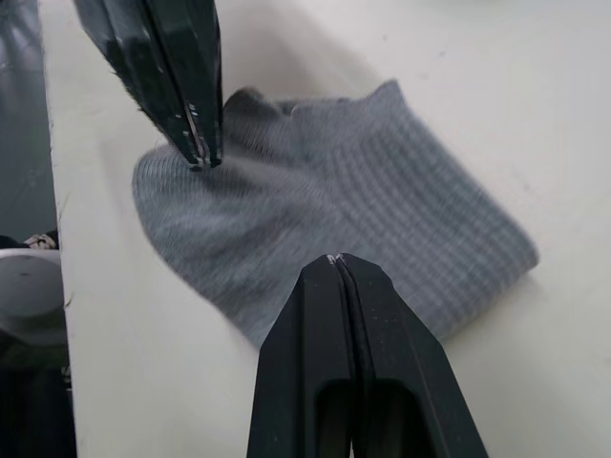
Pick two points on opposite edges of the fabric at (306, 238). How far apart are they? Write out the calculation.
Real span ≈ 9.2 cm
Opposite edges: (222, 310), (430, 134)
Apparent span = √((430 - 222)² + (310 - 134)²) = 272 px
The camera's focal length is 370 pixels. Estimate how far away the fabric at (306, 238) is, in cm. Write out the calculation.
Depth = focal length · real span / apparent span = 370 · 9.2 / 272 = 12.5 cm
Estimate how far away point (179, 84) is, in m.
0.092
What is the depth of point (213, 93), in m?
0.094
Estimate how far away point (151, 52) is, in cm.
8.7
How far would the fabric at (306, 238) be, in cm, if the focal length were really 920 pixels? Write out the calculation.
Depth = focal length · real span / apparent span = 920 · 9.2 / 272 = 31.1 cm
